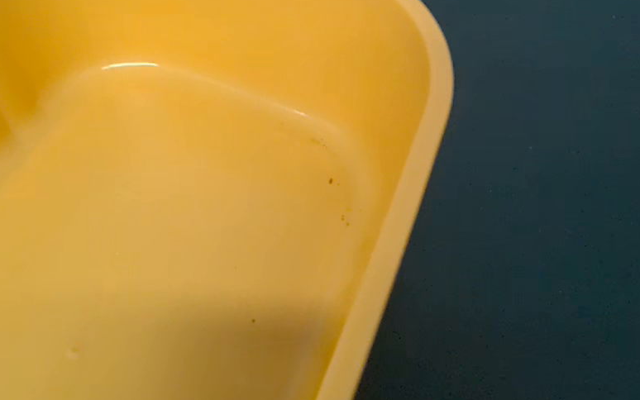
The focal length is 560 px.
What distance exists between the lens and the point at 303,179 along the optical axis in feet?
0.665

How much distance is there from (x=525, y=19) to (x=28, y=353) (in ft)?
0.766

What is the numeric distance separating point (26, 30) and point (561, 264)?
0.202m

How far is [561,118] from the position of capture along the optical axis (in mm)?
226

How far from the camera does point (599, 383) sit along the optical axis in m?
0.176

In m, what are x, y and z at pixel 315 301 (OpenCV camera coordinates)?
(-0.002, 0.029, 0.179)

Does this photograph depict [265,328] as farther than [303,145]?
No

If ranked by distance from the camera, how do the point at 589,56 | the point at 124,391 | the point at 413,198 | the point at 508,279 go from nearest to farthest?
the point at 413,198
the point at 124,391
the point at 508,279
the point at 589,56

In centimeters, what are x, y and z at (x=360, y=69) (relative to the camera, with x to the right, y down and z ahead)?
(1.3, -4.1, 18.6)

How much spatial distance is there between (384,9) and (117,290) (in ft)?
0.387

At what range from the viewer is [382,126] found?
188 millimetres

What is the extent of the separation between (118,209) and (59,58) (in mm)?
67

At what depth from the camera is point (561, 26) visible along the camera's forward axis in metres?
0.253

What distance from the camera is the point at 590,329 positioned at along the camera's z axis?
184 millimetres

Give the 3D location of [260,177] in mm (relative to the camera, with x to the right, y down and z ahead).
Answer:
(-22, -8, 203)

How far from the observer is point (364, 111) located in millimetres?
196

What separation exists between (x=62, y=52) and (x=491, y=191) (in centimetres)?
17.0

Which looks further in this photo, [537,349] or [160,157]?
[160,157]

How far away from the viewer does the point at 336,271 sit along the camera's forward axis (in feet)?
0.604

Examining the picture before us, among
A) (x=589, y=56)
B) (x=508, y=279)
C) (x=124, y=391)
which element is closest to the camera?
(x=124, y=391)

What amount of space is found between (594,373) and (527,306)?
0.023 m

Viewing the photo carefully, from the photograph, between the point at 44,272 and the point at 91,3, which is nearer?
the point at 44,272

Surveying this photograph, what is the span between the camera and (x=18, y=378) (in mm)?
163
